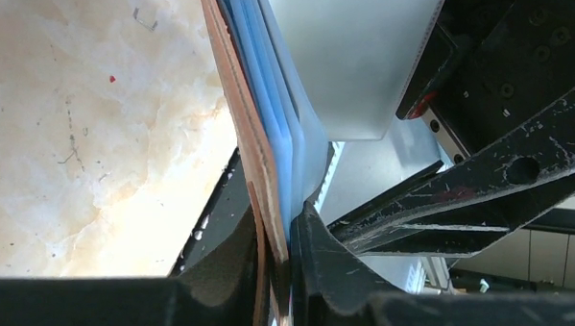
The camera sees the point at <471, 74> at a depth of 16.6cm.
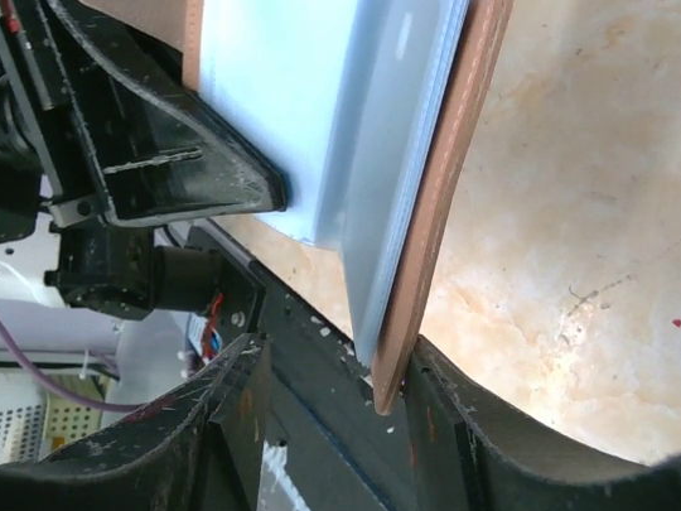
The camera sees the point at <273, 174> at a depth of 14.6cm.
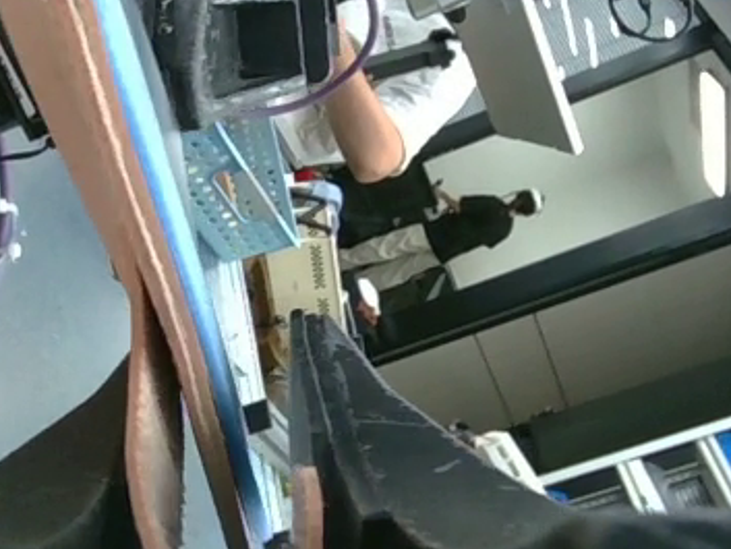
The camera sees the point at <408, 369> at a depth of 444.9cm.
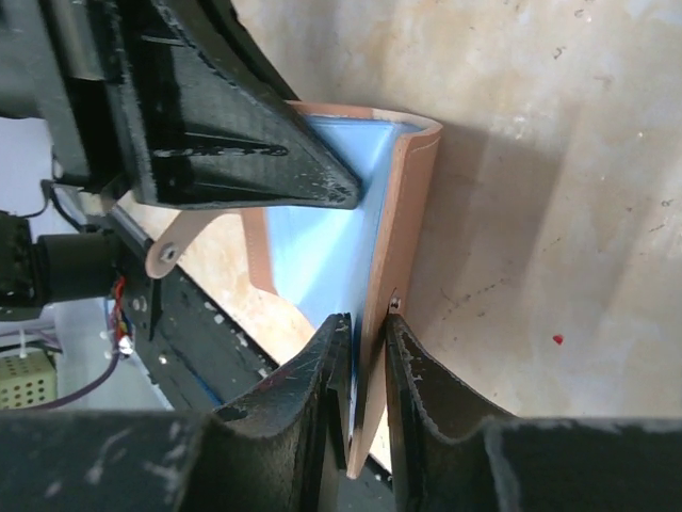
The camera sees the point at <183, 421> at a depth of 3.5cm.
